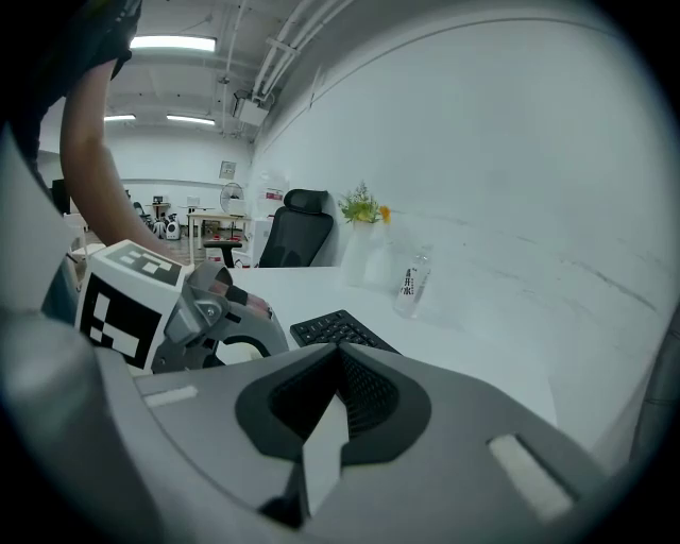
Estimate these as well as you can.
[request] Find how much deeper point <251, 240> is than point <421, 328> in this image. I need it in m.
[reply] 1.098
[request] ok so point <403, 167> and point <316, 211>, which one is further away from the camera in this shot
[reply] point <316, 211>
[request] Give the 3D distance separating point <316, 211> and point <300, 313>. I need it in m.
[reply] 0.708
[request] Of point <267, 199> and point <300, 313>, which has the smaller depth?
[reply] point <300, 313>
